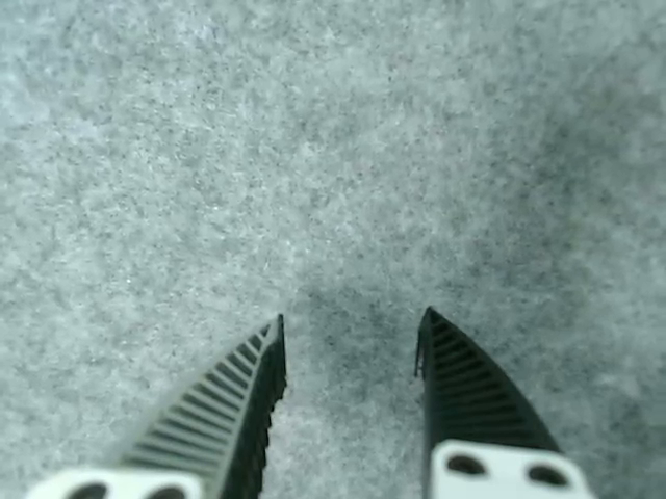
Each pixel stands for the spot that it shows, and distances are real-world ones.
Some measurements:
The distance from the spot at [54, 21] to the spot at [257, 273] is 9.5 cm.
The distance from the camera to the spot at [134, 62] is 13.9 cm.
Going straight from the spot at [619, 111] to the spot at [628, 257] covers 3.9 cm.
Along the camera's viewing axis, the spot at [257, 273] is 14.1 cm out.
In this image, the depth of the spot at [619, 111] is roughly 12.6 cm.
The range from the camera to the spot at [628, 257] is 13.0 cm.
The straight-line distance between the spot at [134, 62] and the spot at [178, 16] is 1.9 cm.
Seen from the camera, the spot at [178, 16] lies at a depth of 13.6 cm.
